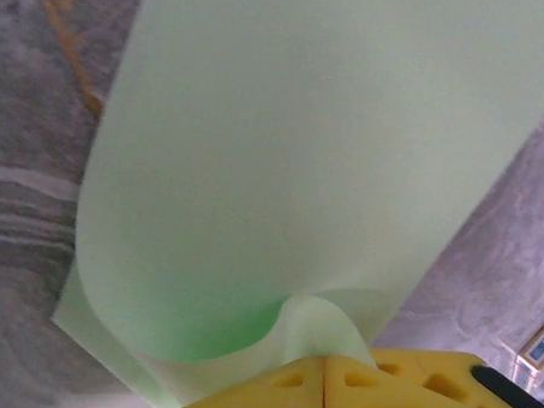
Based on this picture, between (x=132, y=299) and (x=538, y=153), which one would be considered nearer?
(x=132, y=299)

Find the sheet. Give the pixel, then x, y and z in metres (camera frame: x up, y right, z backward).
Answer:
[346, 120], at (0.014, 0.013, -0.081)

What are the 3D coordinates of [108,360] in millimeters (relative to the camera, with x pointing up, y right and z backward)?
(-26, -27, -80)

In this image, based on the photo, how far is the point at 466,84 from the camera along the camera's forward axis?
9.7cm

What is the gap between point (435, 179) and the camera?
11.1 cm

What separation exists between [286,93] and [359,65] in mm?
15

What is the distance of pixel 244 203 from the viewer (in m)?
0.079

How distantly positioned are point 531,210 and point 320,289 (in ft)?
0.363

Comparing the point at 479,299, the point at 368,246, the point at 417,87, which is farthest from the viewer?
the point at 479,299

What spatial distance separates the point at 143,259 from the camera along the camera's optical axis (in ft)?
0.238

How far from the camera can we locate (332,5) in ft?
0.219

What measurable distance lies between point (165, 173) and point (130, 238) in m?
0.011

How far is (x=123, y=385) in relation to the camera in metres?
0.086

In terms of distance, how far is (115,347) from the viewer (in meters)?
0.079

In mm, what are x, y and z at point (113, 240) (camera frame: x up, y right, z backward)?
(-5, -22, -67)

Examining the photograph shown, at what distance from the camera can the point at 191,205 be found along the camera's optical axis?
0.072 metres
